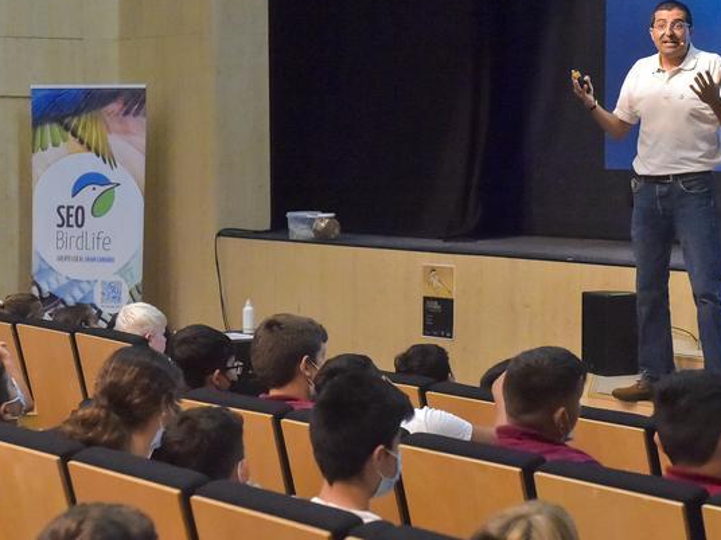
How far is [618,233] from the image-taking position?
28.6ft

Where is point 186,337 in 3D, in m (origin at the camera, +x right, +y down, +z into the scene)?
(-0.53, 0.21, 4.43)

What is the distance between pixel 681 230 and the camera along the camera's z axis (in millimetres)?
5801

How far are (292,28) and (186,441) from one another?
6812 mm

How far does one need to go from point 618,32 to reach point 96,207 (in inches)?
137

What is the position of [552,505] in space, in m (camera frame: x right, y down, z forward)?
(0.29, 0.36, 2.20)

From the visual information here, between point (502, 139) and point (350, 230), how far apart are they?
1210 millimetres

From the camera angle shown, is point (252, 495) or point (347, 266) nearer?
point (252, 495)

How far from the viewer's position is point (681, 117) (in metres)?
5.78

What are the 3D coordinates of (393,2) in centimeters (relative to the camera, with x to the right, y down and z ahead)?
(21, -168, 917)

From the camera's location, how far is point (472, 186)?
29.1 ft

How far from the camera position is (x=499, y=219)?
9.17m

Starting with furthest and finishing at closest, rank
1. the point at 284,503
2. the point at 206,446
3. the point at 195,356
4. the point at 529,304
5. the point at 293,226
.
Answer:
the point at 293,226, the point at 529,304, the point at 195,356, the point at 206,446, the point at 284,503

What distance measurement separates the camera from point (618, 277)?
7.01 m

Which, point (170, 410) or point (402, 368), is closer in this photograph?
point (170, 410)

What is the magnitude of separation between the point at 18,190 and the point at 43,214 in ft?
1.57

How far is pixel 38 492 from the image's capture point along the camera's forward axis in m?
2.98

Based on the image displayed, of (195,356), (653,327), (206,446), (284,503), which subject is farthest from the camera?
(653,327)

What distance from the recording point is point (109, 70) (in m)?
10.2

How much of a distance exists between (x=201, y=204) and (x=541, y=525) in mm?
7549

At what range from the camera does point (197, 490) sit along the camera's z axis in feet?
8.53

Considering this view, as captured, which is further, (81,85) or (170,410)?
(81,85)

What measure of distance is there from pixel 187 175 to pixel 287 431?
629 centimetres
